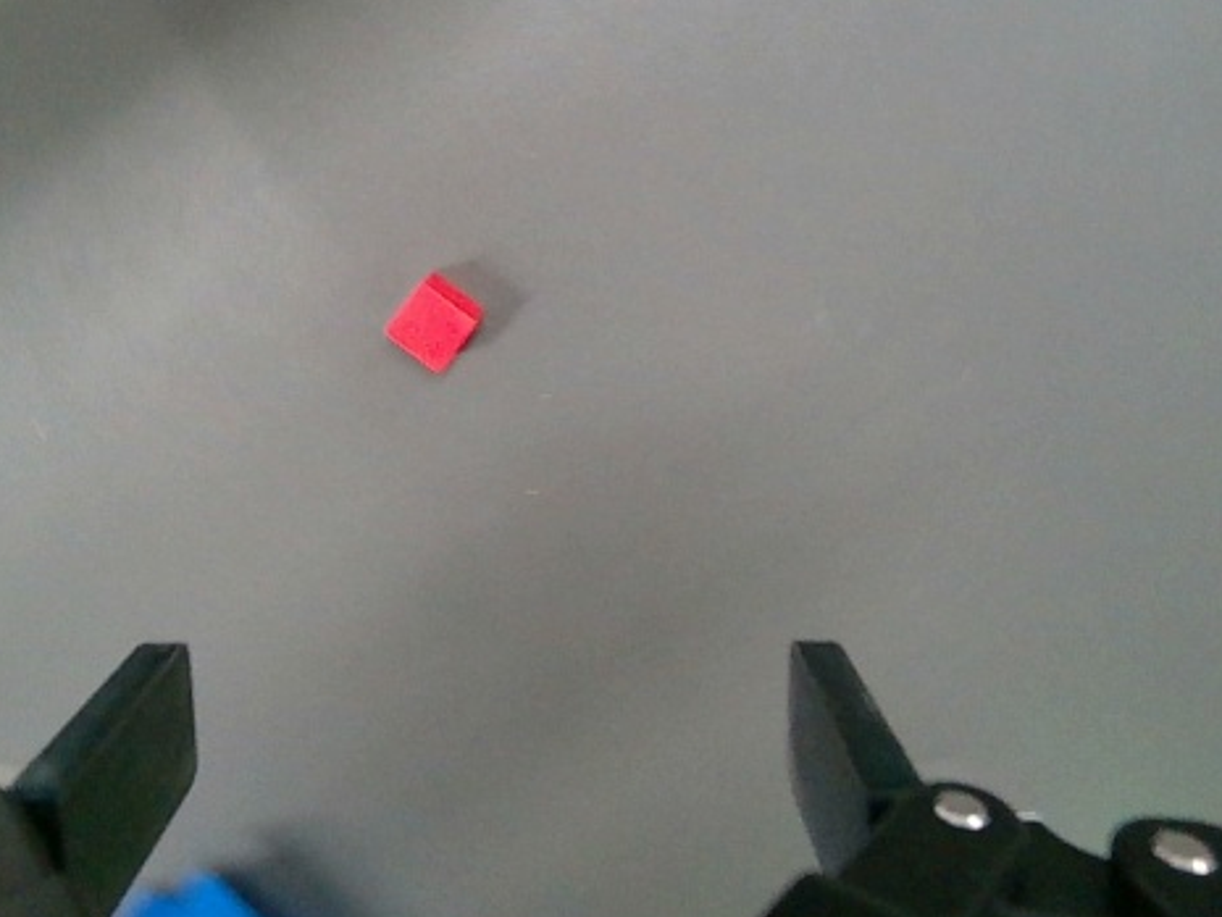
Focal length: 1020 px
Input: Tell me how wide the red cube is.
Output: About 4.0 cm.
